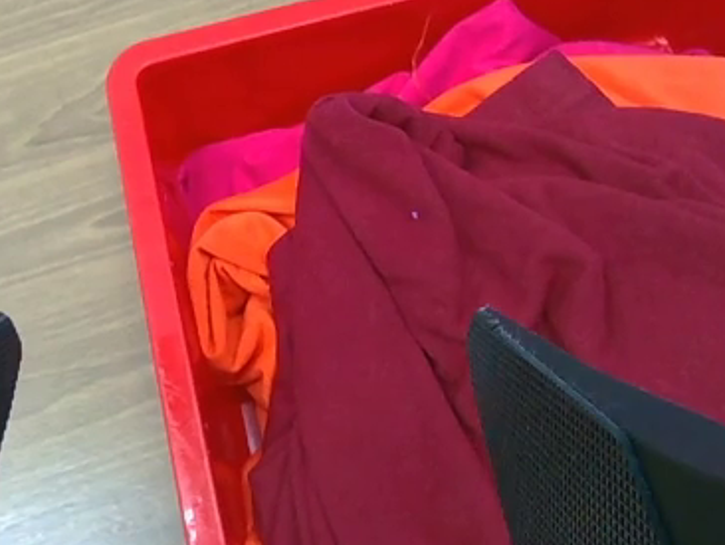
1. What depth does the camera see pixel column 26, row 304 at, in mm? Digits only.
361
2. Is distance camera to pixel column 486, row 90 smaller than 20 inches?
yes
